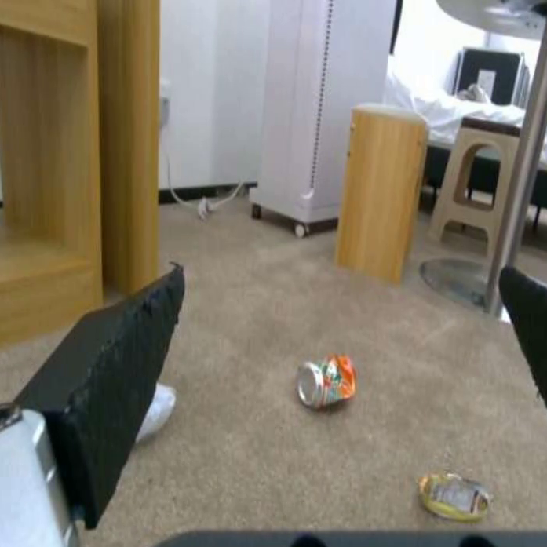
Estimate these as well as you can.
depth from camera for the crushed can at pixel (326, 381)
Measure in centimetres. The camera is 61.6 centimetres from the crushed can at pixel (326, 381).
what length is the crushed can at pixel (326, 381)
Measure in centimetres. About 10.3 centimetres, I think.
